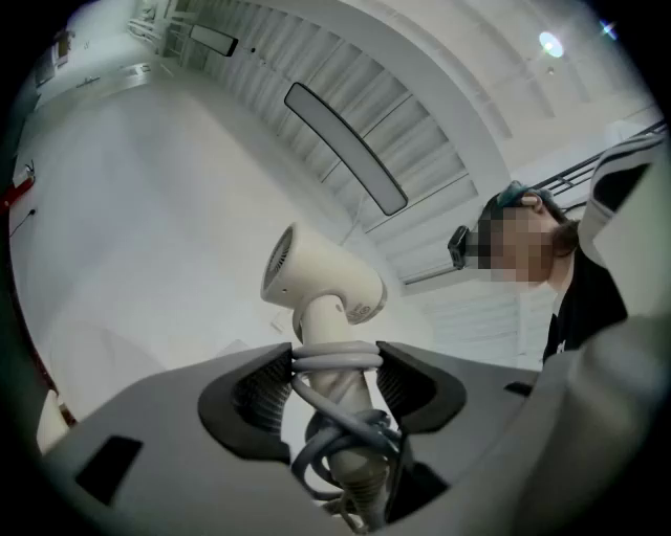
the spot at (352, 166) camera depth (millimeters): 1056
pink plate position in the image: No pink plate in view
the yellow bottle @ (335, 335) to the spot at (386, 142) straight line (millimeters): Yellow bottle not visible
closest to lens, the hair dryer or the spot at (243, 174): hair dryer
